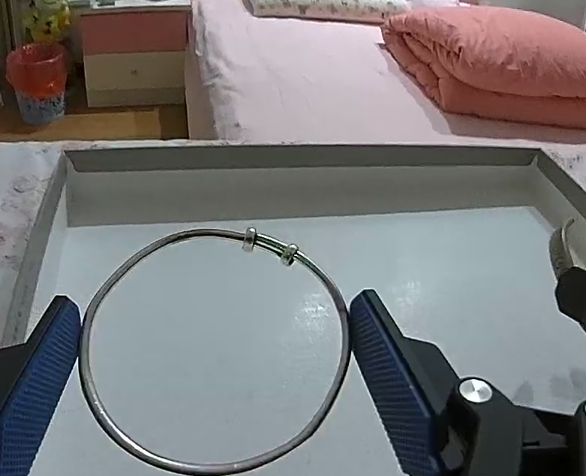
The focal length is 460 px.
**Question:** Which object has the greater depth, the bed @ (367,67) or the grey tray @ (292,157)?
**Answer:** bed

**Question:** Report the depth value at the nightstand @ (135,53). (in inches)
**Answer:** 66.4

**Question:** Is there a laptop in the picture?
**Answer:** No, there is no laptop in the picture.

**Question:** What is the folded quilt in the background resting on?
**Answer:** The bed

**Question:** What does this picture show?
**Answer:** A gripper with blue-padded fingers is around a thin silver bangle over a white and grey tray, with a pink bed, a small drawer unit and a red-topped bin in the background.

